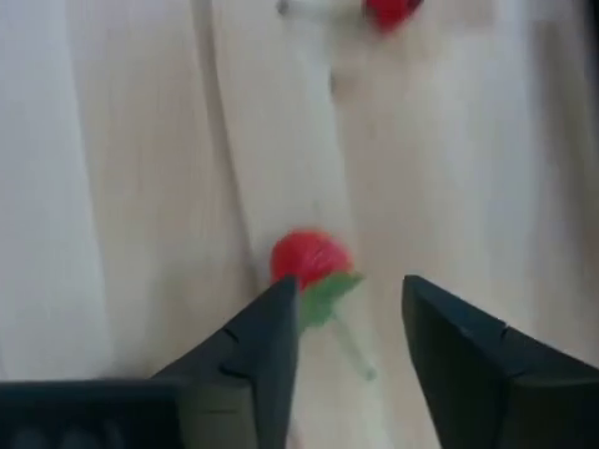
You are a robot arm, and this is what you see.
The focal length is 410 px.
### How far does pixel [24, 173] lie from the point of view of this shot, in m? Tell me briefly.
0.144 m, roughly.

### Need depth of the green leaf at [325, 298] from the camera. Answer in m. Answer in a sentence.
Its depth is about 0.137 m.

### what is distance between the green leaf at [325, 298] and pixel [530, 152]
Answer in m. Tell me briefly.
About 0.091 m, straight-line.

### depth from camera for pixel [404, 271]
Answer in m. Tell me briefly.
Depth: 0.141 m.

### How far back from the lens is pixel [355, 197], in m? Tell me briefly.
Looks like 0.143 m.

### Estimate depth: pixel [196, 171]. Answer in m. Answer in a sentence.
I'd say 0.144 m.

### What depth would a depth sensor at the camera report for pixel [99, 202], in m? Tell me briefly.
Somewhere near 0.144 m.

